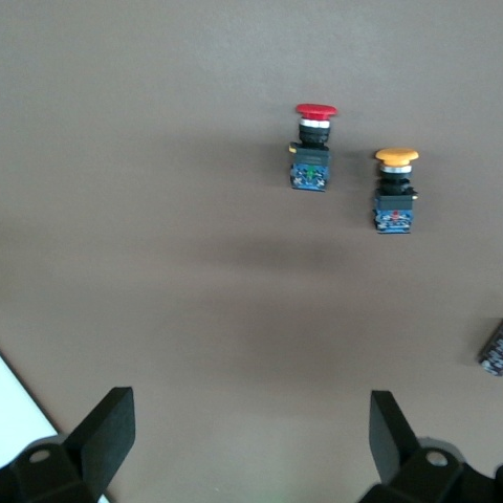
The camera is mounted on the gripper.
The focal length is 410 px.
Q1. Tell me whether the hand should shift up or down, as the wrist camera sees it, to point at the red-capped button.
A1. up

Q2. Relative to the hand, does the red-capped button fall on the left or right?
A2. right

Q3. How far must the end effector move forward until its tips are level with the red-capped button in centimeters? Leave out the unit.
A3. 22.5

